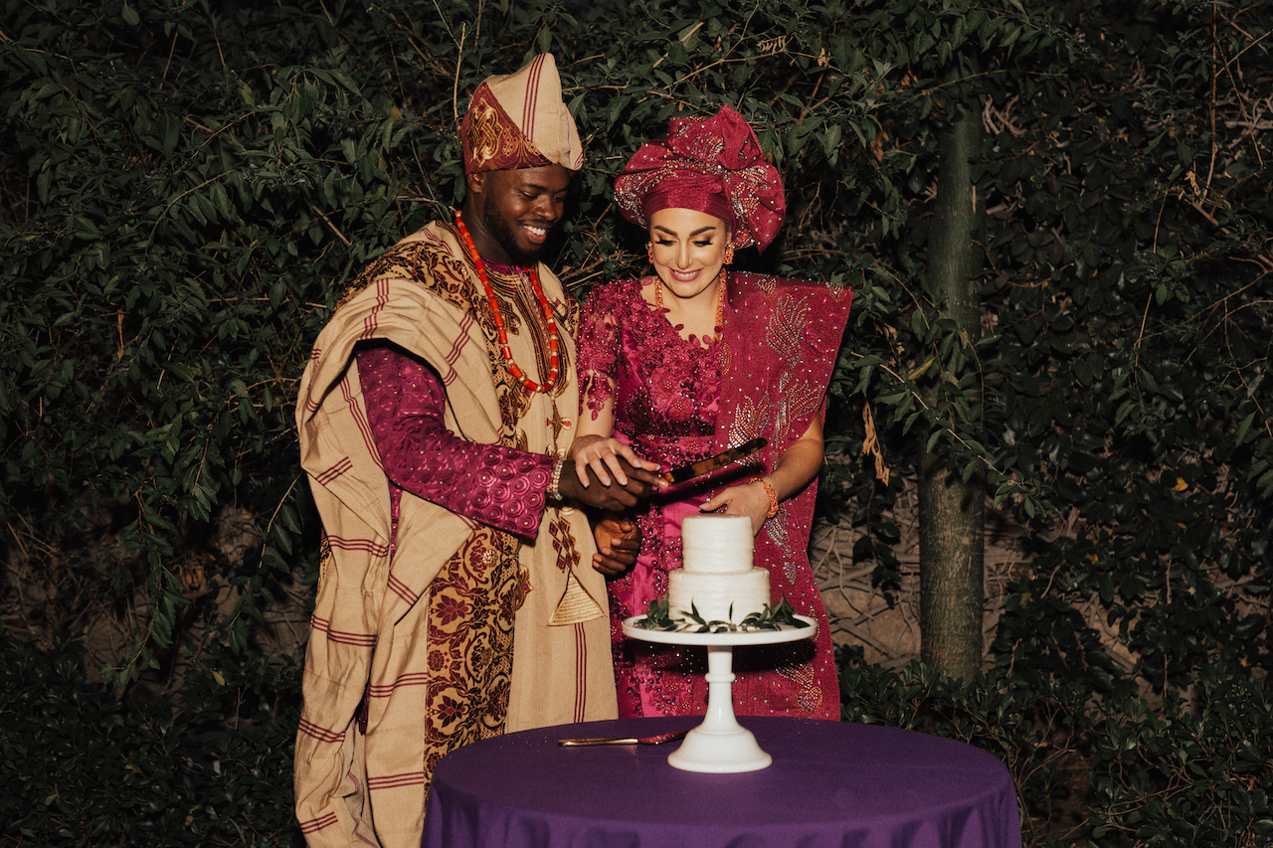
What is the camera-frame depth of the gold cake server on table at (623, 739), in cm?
216.6
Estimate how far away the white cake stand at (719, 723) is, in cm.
202.1
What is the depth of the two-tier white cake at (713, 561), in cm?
207.0
